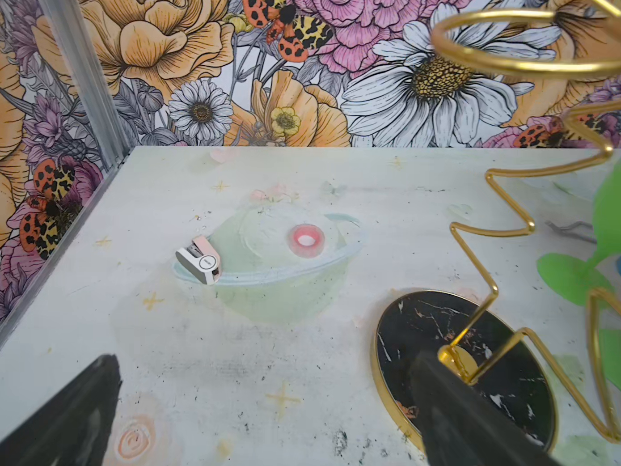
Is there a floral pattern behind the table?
Yes, large illustrated flowers cover the background.
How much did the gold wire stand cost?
The photo can't tell its price.
The pink tape roll at (305,240): nearer than 21 cm to the end effector's fingertips? Answer yes or no.
No
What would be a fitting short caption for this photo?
Small items on a painted tabletop
